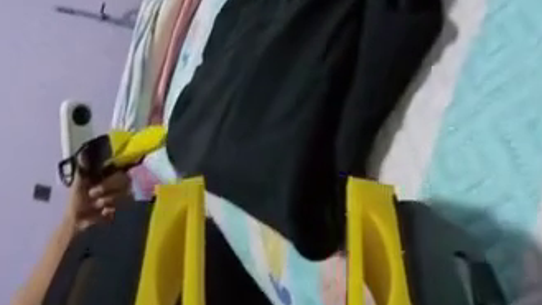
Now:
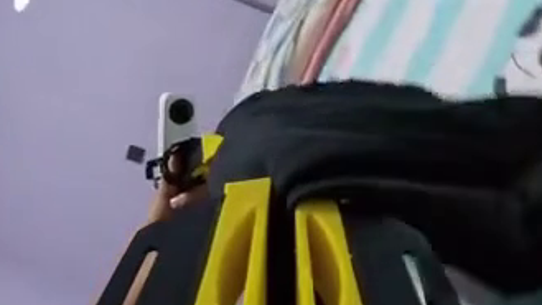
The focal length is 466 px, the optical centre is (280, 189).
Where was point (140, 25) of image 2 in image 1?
[29, 61]
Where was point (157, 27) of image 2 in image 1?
[46, 60]
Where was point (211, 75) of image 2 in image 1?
[105, 100]
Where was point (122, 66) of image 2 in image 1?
[16, 104]
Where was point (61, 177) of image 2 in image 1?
out of view
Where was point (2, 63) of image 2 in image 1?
out of view
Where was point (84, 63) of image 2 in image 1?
out of view
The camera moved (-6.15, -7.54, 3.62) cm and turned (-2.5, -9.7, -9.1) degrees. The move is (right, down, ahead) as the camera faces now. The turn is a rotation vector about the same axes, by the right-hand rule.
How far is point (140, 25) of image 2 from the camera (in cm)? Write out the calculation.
Match in image 1: (29, 61)
Lens distortion: too large to triangulate
Depth by eye ~ 215.5 cm
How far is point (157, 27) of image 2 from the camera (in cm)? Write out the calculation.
Match in image 1: (46, 60)
Lens distortion: too large to triangulate
Depth by eye ~ 216.9 cm
